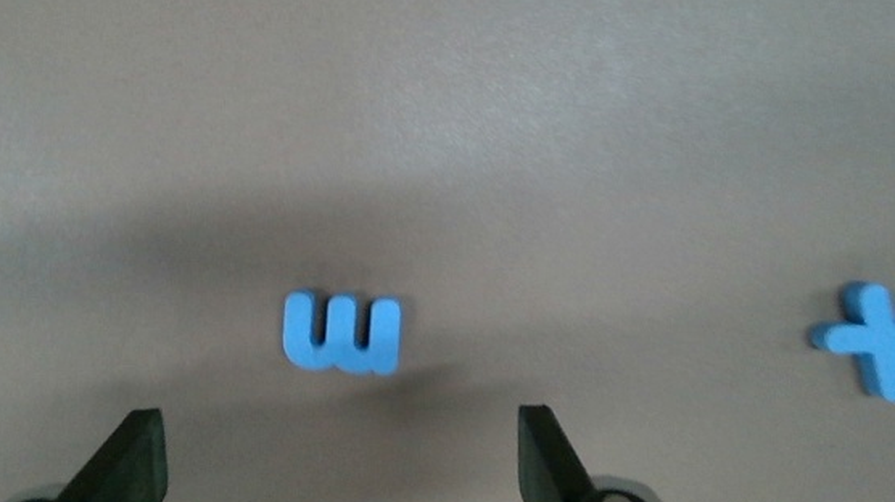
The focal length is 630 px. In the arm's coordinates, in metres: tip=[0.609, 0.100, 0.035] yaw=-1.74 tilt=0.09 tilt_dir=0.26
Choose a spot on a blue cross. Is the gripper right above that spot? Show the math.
Blue cross: at (865, 335)
Going straight down, the gripper lands at: (353, 372)
Error right in the picture: about 0.159 m
Error up in the picture: about 0.013 m
Picture right, in the arm's axes = (cos(yaw), sin(yaw)) = (cos(-1.74), sin(-1.74)) = (-0.168, -0.986)
Picture up, in the arm's axes = (-sin(yaw), cos(yaw)) = (0.986, -0.168)
Move = error right * picture right + error up * picture up = 0.159 * (-0.168, -0.986) + 0.013 * (0.986, -0.168) = (-0.014, -0.159) m
New position = tip + move = (0.609, 0.100) + (-0.014, -0.159) = (0.595, -0.059) m
Distance to move = sqrt((-0.014)^2 + (-0.159)^2) = 0.160 m
Lined up (within 0.02 m)? 0.160 >= 0.02, so no
